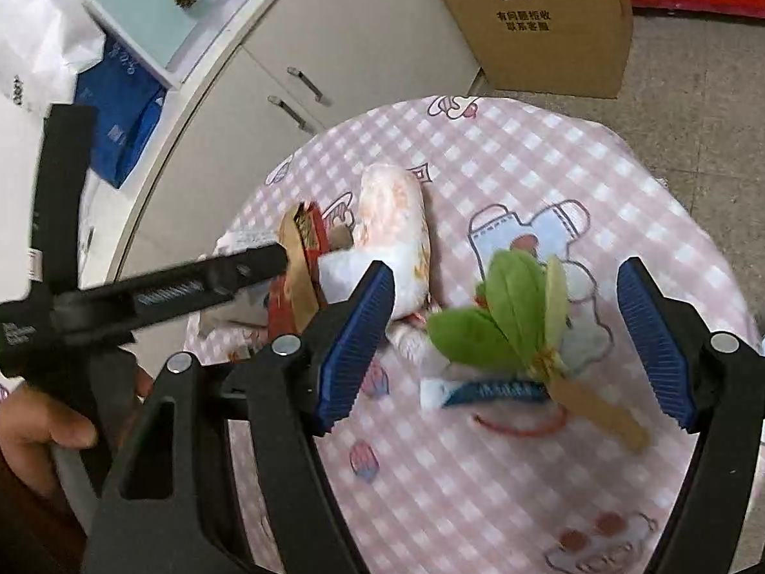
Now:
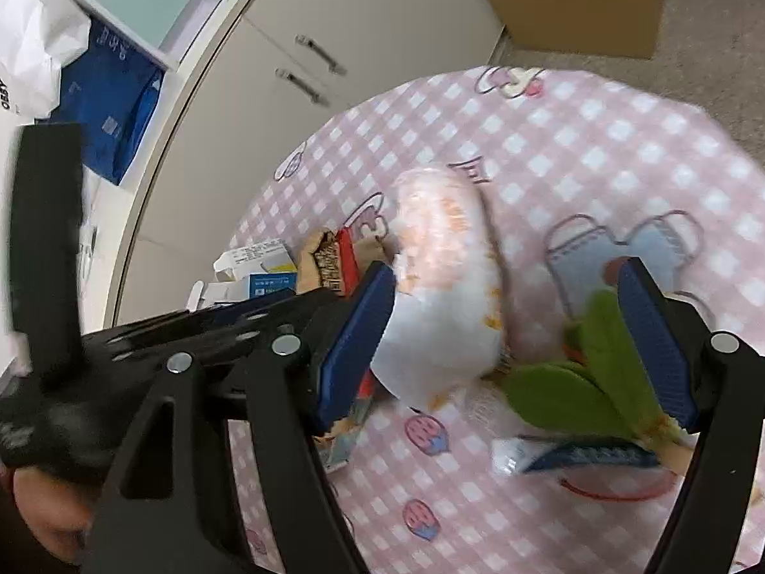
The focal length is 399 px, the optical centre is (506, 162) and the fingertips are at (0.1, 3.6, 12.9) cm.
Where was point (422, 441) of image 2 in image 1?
[368, 387]
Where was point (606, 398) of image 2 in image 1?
[504, 336]
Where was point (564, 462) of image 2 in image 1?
[475, 396]
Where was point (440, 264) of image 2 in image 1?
[386, 229]
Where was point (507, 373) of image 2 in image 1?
[430, 314]
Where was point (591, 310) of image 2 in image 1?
[493, 266]
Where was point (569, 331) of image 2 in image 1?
[479, 286]
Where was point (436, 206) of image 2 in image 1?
[387, 190]
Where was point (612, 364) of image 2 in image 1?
[505, 307]
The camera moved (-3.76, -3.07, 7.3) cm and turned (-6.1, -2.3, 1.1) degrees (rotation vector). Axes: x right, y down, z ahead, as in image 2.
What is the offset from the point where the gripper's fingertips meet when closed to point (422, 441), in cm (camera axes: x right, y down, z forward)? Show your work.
In image 1: (368, 387)
Lens distortion: too large to triangulate
Depth by eye ≈ 19.7 cm
Right of the camera ≈ -5.2 cm
Down from the camera ≈ 17.2 cm
Offset = (right, down, depth) − fingertips = (-5.2, 17.2, 19.7) − (0.1, 3.6, 12.9) = (-5.3, 13.6, 6.8) cm
Would closing now pinch that exact spot? no
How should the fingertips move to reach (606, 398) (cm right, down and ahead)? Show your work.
In image 1: (504, 336)
Lens distortion: too large to triangulate
Depth by eye ≈ 15.4 cm
Right of the camera ≈ 4.5 cm
Down from the camera ≈ 10.7 cm
Offset = (right, down, depth) − fingertips = (4.5, 10.7, 15.4) − (0.1, 3.6, 12.9) = (4.4, 7.1, 2.5) cm
Would closing now pinch that exact spot? no
